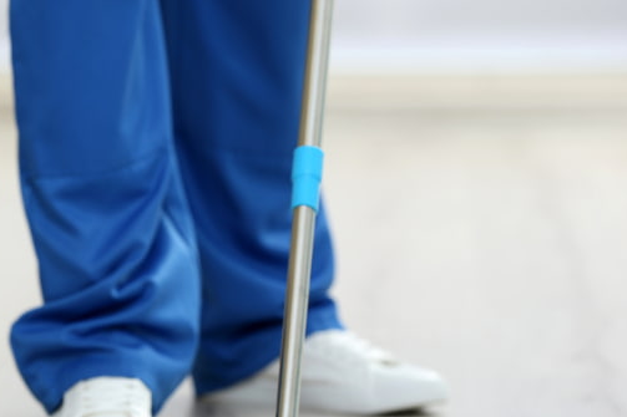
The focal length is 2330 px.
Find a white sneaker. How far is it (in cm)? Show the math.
Pixel: (347, 380)
Opposite edges: (210, 395), (444, 382)
Size in pixels = √((444 − 210)² + (395 − 382)²) = 234 px
Real size ≈ 26.4 cm
Distance from the camera = focal length × real size / size in pixels = 2330 × 26.4 / 234 = 262.9 cm
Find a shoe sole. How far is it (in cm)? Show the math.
Pixel: (323, 398)
Opposite edges: (206, 396), (445, 401)
Size in pixels = √((445 − 206)² + (401 − 396)²) = 239 px
Real size ≈ 27.1 cm
Distance from the camera = focal length × real size / size in pixels = 2330 × 27.1 / 239 = 264.2 cm
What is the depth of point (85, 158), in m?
2.404
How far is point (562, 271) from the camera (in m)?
3.267
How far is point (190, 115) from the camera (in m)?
2.608
